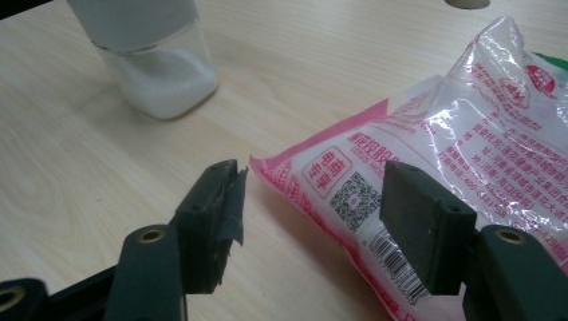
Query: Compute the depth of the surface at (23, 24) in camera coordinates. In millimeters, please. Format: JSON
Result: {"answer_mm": 419}
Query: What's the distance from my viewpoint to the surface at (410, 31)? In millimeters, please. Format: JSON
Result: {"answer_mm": 315}
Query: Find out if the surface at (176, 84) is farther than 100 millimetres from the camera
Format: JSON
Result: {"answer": true}
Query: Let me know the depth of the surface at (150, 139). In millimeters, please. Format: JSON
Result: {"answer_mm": 240}
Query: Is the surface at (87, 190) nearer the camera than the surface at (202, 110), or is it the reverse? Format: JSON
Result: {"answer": "surface at (87, 190)"}
